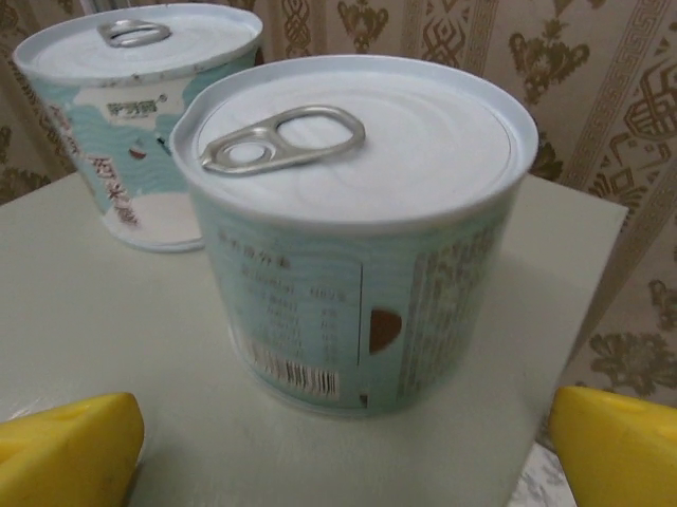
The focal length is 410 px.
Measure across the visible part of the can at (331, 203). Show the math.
Actual size ≈ 8.9 cm
Opposite edges: (268, 384), (384, 56)
Size in pixels = √((384 - 268)² + (384 - 56)²) = 348 px
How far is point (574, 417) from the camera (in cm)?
8.5
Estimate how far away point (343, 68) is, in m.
0.11
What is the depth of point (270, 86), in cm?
10.1
